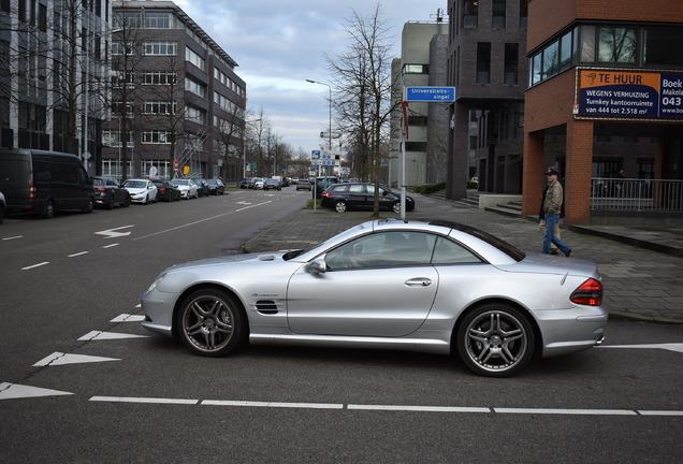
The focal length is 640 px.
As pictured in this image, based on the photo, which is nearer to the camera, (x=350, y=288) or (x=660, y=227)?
(x=350, y=288)

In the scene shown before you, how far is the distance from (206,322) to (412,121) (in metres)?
74.3

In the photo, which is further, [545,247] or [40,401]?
[545,247]

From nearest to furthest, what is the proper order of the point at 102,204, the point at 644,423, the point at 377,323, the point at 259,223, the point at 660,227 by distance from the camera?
the point at 644,423 → the point at 377,323 → the point at 660,227 → the point at 259,223 → the point at 102,204

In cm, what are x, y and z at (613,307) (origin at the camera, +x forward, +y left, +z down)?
(853, -363, 101)

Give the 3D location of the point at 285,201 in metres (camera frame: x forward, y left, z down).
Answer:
(43.69, 3.85, -2.09)

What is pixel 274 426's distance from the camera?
428cm

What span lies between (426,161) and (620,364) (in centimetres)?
7252

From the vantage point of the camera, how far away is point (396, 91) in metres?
29.5

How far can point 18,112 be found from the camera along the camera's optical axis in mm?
38188

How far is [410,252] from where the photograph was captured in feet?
19.3

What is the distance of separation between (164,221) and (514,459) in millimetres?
21223

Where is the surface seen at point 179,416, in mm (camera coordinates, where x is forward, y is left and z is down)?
(4457, 1126, 1283)

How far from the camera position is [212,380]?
5.29 meters

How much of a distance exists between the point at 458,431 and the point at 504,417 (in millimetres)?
485

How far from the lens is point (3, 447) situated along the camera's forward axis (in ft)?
12.7

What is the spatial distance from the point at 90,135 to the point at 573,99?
1575 inches

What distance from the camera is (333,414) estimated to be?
457 cm

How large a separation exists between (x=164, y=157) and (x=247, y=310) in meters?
77.0

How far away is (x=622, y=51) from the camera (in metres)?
19.6

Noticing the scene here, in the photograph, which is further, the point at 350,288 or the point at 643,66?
the point at 643,66

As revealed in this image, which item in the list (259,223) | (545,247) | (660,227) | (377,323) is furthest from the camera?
(259,223)

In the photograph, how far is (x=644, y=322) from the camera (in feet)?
26.4
